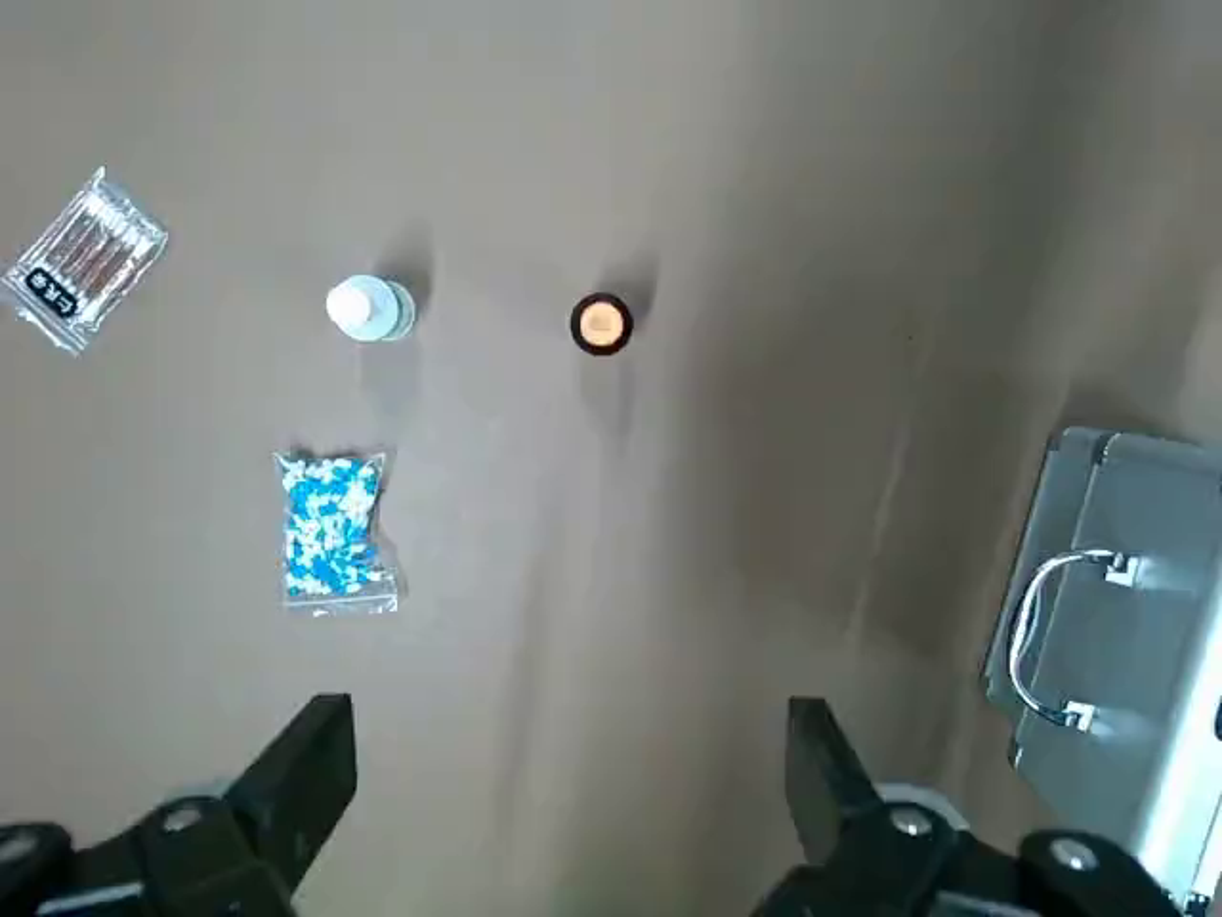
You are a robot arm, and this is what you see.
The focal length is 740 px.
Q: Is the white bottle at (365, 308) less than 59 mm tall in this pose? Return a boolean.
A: false
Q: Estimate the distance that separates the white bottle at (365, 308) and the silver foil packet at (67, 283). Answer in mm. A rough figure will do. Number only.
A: 277
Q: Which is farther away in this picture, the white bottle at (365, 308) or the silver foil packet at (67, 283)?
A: silver foil packet
